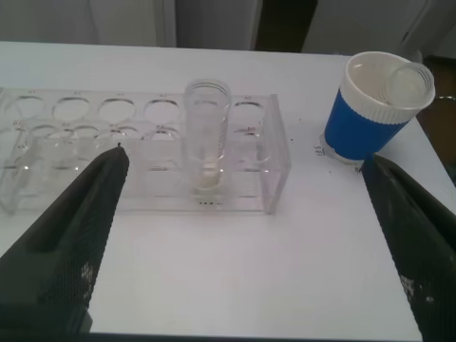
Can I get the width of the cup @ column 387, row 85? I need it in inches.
Around 2.5 in, I'd say.
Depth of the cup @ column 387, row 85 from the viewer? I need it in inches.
Roughly 10.7 in from the viewpoint.
